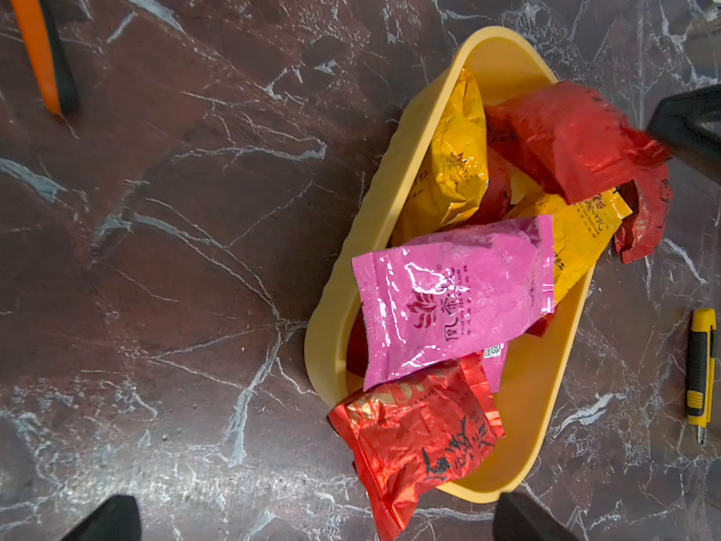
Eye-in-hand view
Prompt: If the arm jogs its gripper a bit to the right in the camera image, does that move it away from or toward the red sachet at pixel (413, 444)?
Response: toward

Prompt: Would a sideways shift to the camera's left take the gripper toward or away from the red sachet at pixel (413, 444)?
Response: away from

